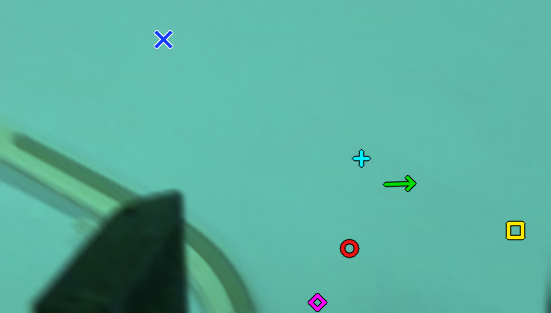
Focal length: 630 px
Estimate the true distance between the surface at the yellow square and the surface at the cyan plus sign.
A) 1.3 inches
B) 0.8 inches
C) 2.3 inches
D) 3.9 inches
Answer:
C
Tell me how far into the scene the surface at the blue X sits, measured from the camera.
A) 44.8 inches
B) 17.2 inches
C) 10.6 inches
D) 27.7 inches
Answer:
C
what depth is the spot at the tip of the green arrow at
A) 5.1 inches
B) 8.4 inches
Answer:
B
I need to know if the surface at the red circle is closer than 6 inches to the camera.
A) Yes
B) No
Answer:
B
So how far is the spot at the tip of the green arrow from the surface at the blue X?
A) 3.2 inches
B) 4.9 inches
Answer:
B
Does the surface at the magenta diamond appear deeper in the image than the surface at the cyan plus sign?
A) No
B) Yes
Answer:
A
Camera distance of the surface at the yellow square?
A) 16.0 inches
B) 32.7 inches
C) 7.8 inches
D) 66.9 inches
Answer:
C
